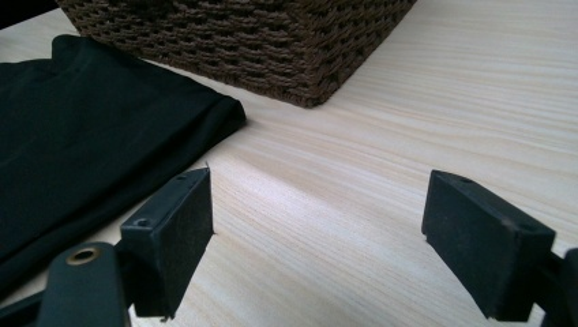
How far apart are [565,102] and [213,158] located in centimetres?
22.5

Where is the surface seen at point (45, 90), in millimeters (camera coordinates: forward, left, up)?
(219, 181, 54)

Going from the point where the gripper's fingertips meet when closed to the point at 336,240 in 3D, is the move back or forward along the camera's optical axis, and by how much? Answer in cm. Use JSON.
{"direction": "forward", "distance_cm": 3.0}

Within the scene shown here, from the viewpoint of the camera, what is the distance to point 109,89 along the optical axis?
222 millimetres

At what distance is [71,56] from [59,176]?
0.18m

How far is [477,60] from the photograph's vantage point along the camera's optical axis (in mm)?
230

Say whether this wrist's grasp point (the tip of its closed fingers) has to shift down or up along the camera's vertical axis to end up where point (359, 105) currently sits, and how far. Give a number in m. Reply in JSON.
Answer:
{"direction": "up", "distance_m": 0.048}

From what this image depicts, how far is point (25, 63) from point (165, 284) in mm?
352

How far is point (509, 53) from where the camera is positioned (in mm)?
231

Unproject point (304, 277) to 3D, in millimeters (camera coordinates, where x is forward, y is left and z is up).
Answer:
(131, -7, -51)

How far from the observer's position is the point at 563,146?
161mm

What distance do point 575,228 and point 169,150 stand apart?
0.698 feet

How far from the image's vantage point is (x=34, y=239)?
0.15 m

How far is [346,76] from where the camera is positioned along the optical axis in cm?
23.7

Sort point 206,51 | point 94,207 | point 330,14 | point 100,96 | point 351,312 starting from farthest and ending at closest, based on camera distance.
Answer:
point 206,51 > point 100,96 > point 330,14 > point 94,207 > point 351,312

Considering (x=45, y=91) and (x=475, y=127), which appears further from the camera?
(x=45, y=91)

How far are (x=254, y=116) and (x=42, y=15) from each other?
606 mm

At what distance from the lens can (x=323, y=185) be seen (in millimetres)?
167

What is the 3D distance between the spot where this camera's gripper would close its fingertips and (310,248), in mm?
44

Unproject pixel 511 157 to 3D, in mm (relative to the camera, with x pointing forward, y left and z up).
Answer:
(161, -122, 3)

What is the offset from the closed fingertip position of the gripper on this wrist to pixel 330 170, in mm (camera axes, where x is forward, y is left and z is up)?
(61, -16, 2)

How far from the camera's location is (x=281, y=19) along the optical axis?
0.598 ft

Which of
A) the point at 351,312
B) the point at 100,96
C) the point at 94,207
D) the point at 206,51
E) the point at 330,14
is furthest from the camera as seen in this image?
the point at 206,51

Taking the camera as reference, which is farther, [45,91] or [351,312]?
[45,91]

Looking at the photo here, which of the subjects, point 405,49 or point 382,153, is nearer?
point 382,153

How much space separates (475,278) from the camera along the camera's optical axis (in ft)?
0.25

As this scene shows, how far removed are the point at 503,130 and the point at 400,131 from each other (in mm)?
59
